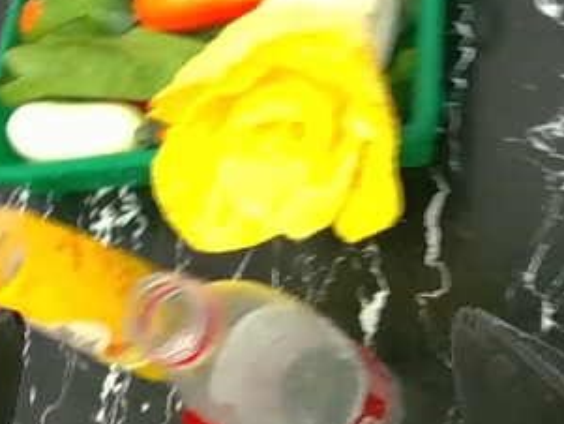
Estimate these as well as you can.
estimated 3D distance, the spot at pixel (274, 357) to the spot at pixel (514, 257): 8.0 in
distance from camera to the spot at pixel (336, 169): 15.4 in
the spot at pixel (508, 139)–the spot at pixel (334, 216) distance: 5.6 in
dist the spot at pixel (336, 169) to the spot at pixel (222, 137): 2.5 in
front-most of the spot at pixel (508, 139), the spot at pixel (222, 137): the spot at pixel (222, 137)
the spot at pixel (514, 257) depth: 17.1 in
